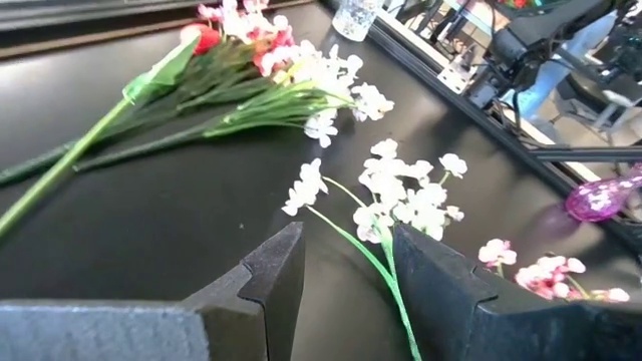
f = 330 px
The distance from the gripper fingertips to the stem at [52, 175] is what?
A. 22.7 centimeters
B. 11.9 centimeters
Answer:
A
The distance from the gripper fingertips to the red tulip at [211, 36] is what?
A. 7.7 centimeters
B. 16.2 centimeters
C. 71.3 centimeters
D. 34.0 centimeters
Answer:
D
